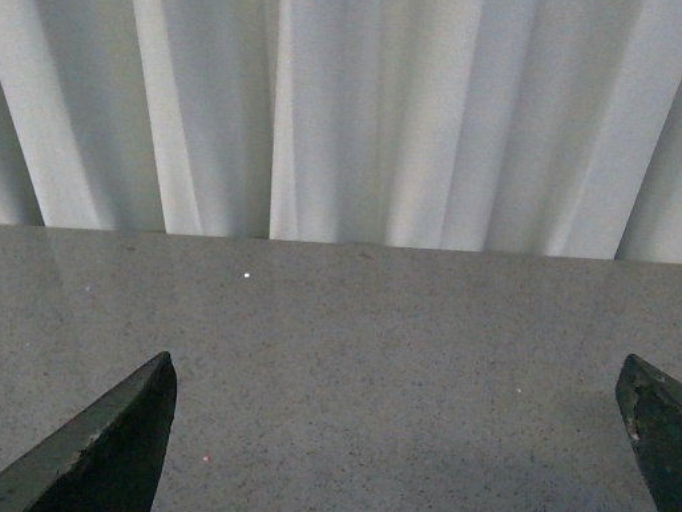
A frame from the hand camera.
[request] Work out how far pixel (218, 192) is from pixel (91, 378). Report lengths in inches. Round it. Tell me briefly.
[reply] The Euclidean distance from pixel (218, 192) to pixel (91, 378) measures 11 inches.
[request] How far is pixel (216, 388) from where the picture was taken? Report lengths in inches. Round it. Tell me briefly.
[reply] The range from the camera to pixel (216, 388) is 18 inches.
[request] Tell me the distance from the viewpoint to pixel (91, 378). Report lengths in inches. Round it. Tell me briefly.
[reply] The distance from the camera to pixel (91, 378) is 18 inches.
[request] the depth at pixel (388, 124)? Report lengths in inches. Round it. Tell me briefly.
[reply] Pixel (388, 124) is at a depth of 24 inches.
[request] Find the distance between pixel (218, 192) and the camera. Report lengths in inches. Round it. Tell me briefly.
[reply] Pixel (218, 192) sits 25 inches from the camera.
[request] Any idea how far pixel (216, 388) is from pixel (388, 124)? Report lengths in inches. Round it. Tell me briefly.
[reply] The 3D distance between pixel (216, 388) and pixel (388, 124) comes to 14 inches.
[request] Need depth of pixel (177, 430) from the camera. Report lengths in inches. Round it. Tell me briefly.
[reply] The estimated depth of pixel (177, 430) from the camera is 16 inches.
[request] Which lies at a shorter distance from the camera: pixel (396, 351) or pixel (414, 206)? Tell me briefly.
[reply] Between pixel (396, 351) and pixel (414, 206), the one more in the foreground is pixel (396, 351).
